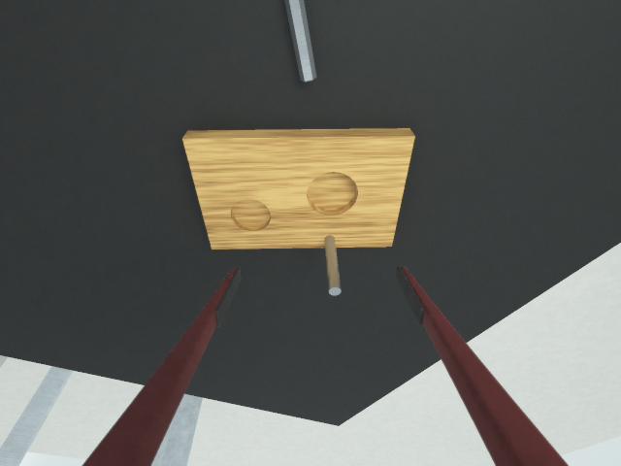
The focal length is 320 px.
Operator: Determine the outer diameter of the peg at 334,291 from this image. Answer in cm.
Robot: approximately 0.8 cm
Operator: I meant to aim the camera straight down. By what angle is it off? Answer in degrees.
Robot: approximately 39 deg
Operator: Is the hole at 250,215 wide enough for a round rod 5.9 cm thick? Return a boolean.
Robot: false
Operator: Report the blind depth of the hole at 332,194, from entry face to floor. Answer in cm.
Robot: approximately 0.8 cm
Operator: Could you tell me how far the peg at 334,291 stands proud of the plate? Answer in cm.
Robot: approximately 5.4 cm
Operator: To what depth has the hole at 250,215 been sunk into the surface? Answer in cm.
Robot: approximately 0.6 cm
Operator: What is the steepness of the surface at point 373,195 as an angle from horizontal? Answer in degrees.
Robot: approximately 0 deg
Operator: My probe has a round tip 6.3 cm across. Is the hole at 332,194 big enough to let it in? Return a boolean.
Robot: false
